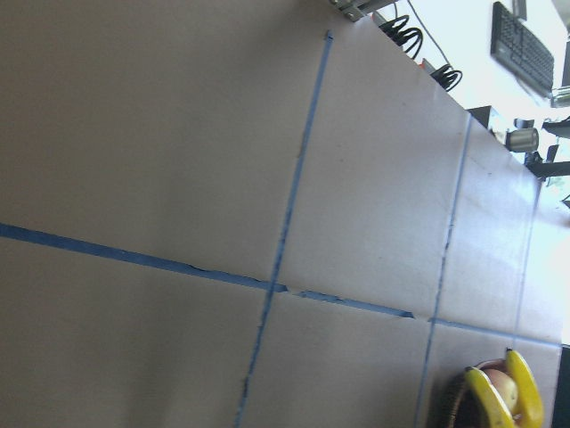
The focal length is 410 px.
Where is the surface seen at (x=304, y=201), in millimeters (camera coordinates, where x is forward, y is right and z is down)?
(525, 24, -19)

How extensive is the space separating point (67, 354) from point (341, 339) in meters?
0.35

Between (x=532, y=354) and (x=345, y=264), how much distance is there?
79.9 centimetres

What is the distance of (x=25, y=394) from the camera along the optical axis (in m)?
0.33

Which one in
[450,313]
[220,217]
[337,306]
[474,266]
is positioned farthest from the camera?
[474,266]

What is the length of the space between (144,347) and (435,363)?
0.56 metres

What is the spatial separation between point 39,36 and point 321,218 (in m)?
0.36

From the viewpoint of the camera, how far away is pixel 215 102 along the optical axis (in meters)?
0.44

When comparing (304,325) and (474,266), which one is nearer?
(304,325)

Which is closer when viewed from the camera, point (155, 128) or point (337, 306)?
point (155, 128)

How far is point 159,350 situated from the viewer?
403 mm

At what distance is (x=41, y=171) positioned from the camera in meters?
0.33

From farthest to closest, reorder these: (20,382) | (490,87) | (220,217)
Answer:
(490,87)
(220,217)
(20,382)

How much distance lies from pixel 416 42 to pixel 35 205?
0.64 m

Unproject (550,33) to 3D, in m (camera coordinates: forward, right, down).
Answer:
(1.351, 0.872, -0.601)

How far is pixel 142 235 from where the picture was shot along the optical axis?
0.39 m

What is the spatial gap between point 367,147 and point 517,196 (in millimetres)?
567

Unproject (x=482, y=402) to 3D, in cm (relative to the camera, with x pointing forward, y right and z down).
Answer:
(71.7, 34.2, 32.3)

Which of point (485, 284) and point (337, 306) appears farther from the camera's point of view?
point (485, 284)

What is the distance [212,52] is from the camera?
433 millimetres

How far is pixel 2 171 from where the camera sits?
316 millimetres

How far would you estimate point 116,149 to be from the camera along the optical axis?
37.1cm

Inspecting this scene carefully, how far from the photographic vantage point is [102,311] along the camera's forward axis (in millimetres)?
367
